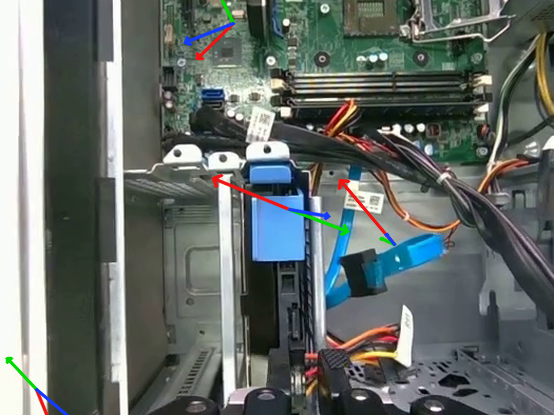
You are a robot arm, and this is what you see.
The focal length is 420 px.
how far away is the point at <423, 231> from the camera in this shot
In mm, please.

325 mm.

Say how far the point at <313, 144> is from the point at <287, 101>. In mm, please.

72 mm.

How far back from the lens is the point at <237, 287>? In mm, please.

173 mm.

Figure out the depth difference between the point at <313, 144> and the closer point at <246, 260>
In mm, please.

68 mm.

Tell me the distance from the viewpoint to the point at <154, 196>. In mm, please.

290 mm.

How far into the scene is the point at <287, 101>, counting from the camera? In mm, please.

299 mm.

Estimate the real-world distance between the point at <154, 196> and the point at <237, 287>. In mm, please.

141 mm.

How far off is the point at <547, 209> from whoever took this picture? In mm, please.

247 mm.

